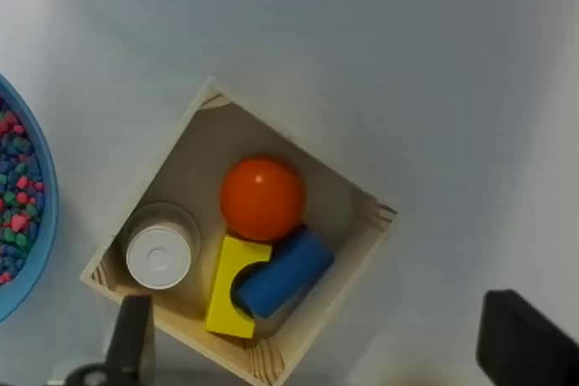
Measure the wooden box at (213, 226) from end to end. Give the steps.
True size ≈ 14.1 cm
Edge pixels: (146, 179), (334, 313)
Apparent size = sqrt((334 - 146)^2 + (313 - 179)^2) = 231 px
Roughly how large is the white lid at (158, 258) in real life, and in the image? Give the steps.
True size ≈ 3.9 cm
Edge pixels: (158, 225), (158, 289)
Apparent size = 289 - 225 = 64 px
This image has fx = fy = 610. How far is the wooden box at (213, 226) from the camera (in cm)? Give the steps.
Distance = focal length * true size / apparent size = 610 * 14.1 / 231 = 37.2 cm
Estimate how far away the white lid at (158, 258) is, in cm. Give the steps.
Distance = focal length * true size / apparent size = 610 * 3.9 / 64 = 37.2 cm
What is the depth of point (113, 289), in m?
0.36
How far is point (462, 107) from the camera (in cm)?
37.8
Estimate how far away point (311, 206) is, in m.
0.38
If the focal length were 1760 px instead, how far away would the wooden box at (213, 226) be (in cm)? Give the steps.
Distance = focal length * true size / apparent size = 1760 * 14.1 / 231 = 107.4 cm
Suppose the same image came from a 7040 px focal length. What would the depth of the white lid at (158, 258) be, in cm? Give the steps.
Distance = focal length * true size / apparent size = 7040 * 3.9 / 64 = 429.0 cm
